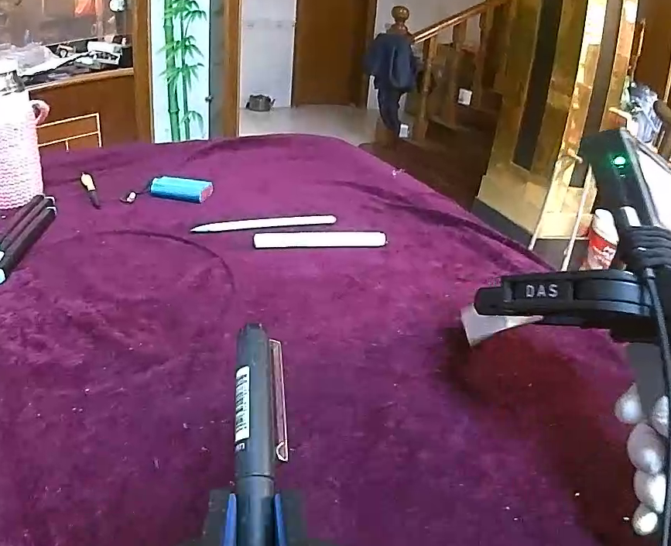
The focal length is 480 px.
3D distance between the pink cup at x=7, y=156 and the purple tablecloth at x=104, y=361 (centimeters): 34.4
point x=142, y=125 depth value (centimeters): 121.3
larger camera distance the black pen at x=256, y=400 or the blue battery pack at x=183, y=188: blue battery pack
